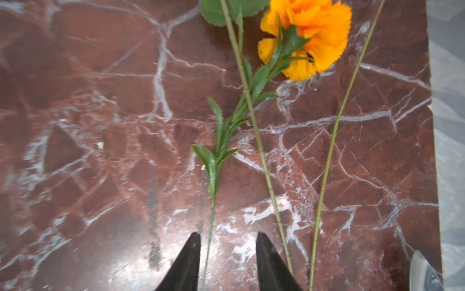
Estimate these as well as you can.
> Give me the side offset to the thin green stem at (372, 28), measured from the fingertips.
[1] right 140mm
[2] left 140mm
1
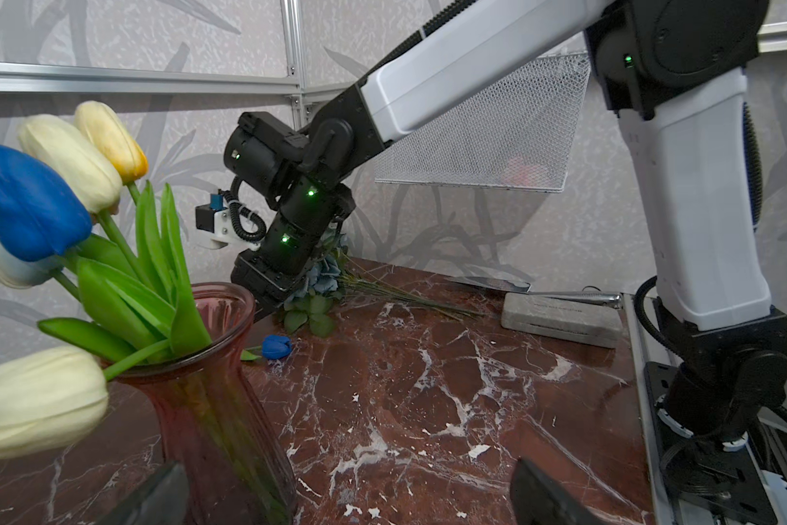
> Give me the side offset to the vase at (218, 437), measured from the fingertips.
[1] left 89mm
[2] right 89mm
1
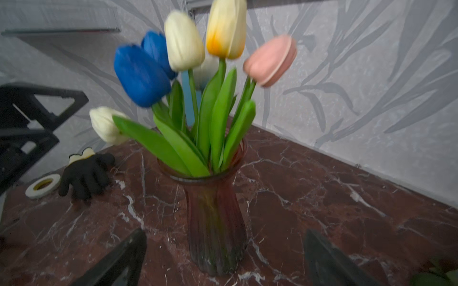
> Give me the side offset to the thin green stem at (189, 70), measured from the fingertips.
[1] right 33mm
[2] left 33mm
2
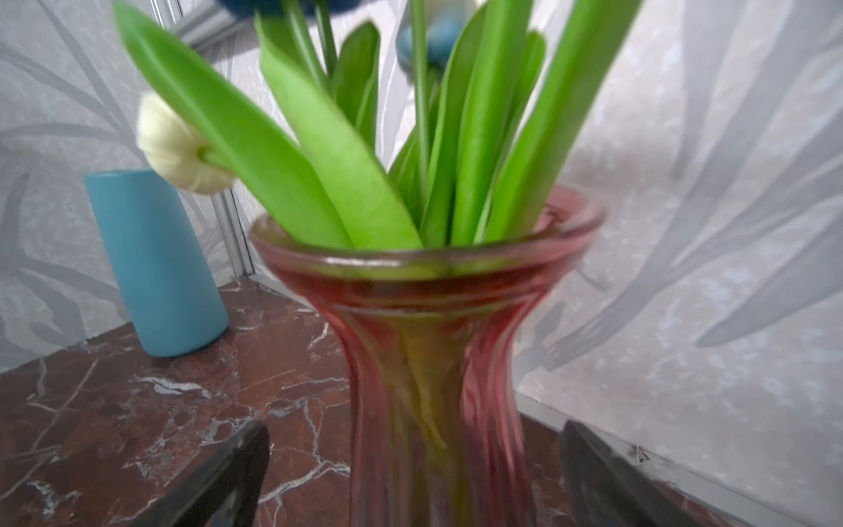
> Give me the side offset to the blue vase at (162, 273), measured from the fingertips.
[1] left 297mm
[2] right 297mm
1
